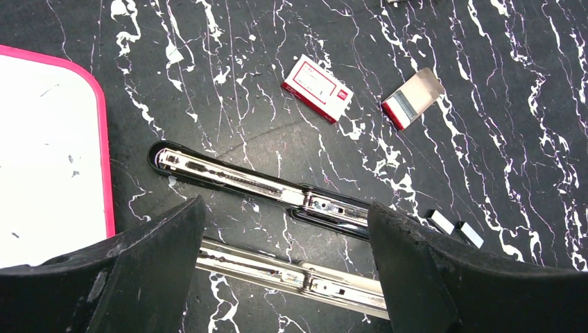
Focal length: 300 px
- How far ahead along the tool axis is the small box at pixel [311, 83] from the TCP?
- roughly 183 millimeters
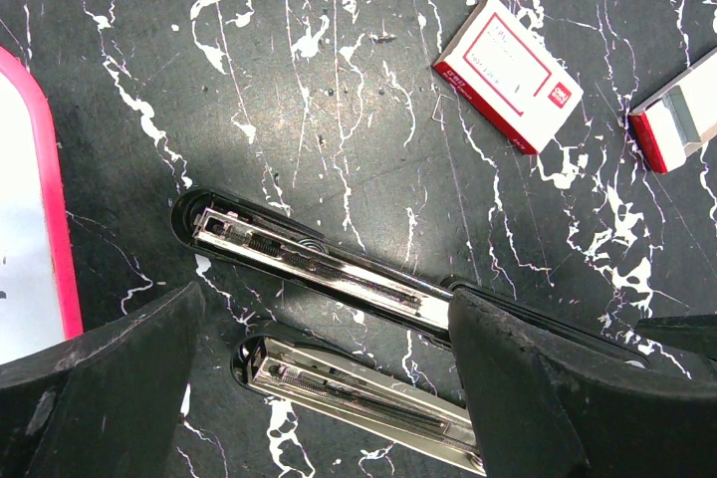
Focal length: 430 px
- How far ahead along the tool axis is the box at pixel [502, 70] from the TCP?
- roughly 110 millimeters
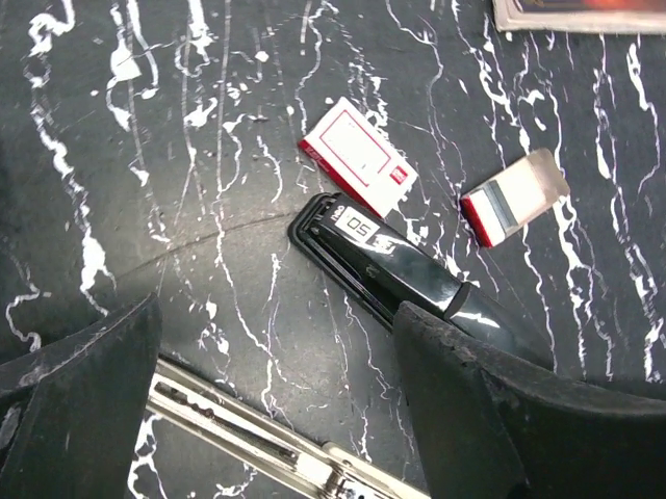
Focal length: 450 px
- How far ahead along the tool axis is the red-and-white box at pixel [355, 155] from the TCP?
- roughly 137 millimeters
